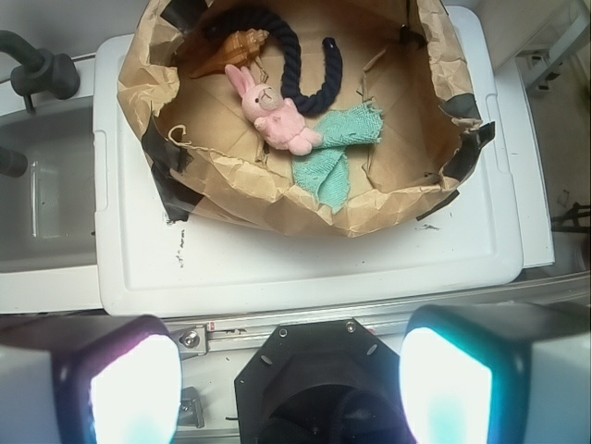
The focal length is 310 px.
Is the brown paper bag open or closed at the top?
Open
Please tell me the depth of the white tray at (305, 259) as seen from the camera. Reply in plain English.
The camera is separated from the white tray at (305, 259) by 288 millimeters.
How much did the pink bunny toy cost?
I can't tell the bunny's price from a photo.
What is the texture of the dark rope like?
Twisted, with ridged strands
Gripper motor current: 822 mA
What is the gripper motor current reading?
822 mA
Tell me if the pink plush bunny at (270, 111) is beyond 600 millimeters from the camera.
no
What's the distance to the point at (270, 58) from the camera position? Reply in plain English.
The range from the camera to the point at (270, 58) is 304 millimeters.
